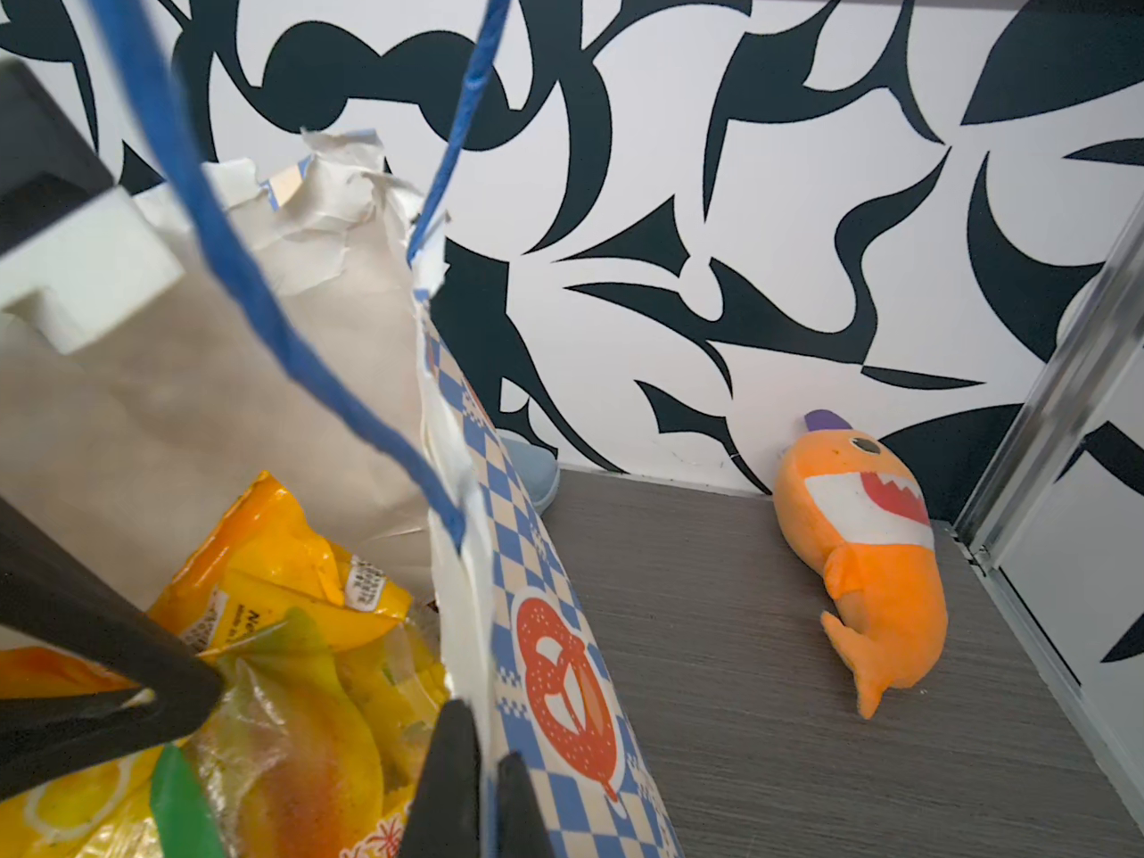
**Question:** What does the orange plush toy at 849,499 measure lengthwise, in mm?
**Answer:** 239 mm

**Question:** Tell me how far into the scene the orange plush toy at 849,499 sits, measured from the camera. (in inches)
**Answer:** 17.9 in

